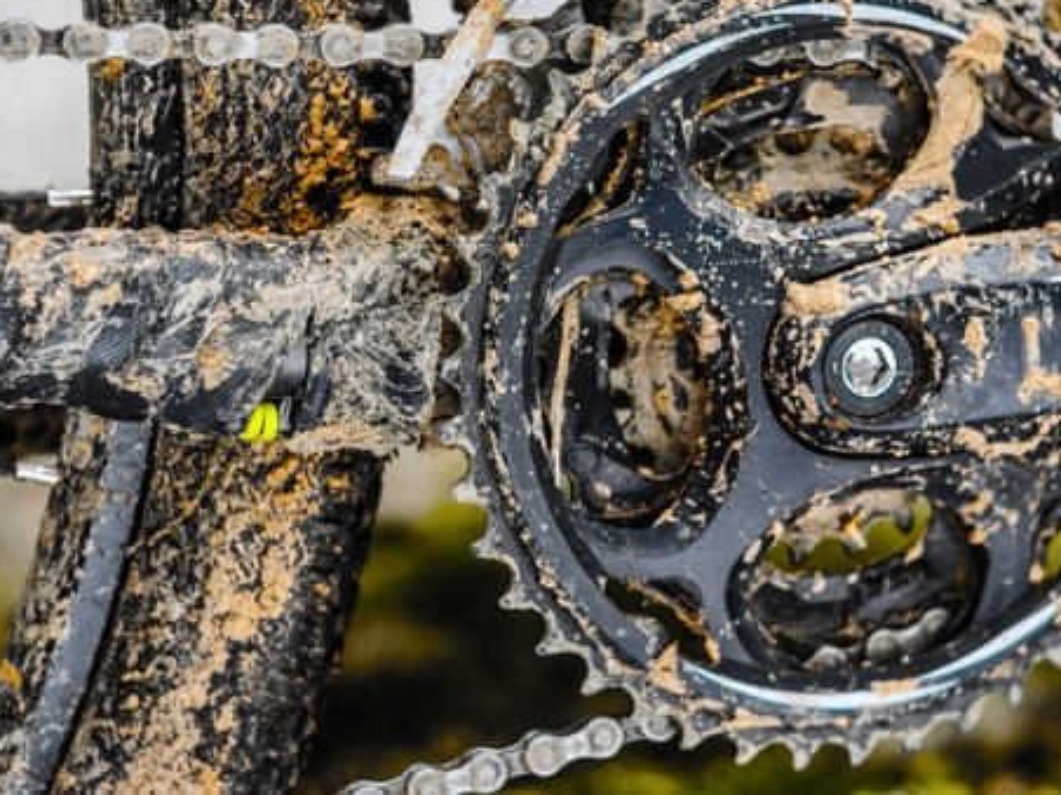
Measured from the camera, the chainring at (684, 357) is 53.9 centimeters away.
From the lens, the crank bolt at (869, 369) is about 52.5 centimeters away.
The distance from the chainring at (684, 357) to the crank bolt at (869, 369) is 4.1 centimeters.
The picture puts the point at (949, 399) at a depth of 52.5 centimeters.
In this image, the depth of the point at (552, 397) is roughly 53.1 centimeters.
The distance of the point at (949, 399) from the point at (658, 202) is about 7.5 centimeters.
